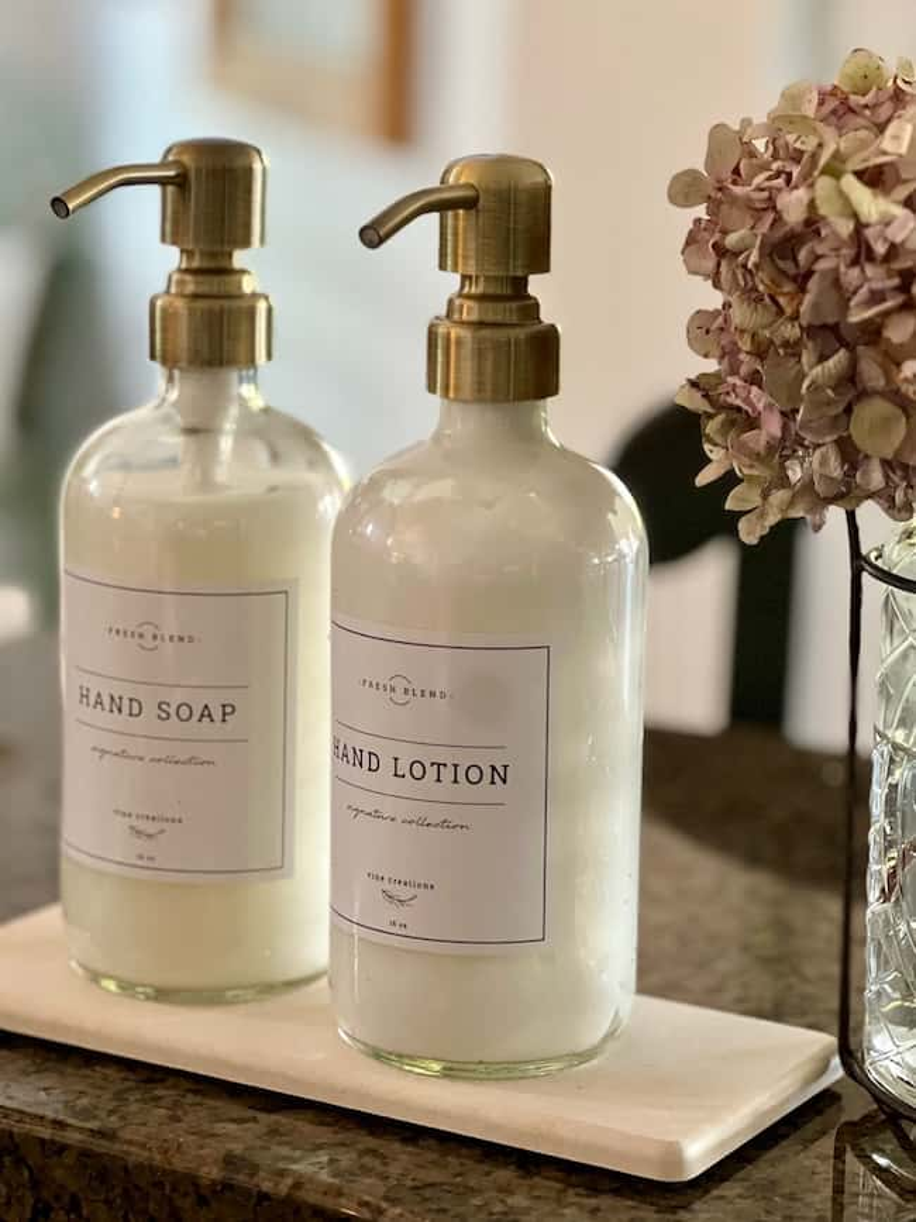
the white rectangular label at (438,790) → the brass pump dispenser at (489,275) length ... 0.123 m
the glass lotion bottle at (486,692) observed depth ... 0.737 m
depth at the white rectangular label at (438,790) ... 0.745 m
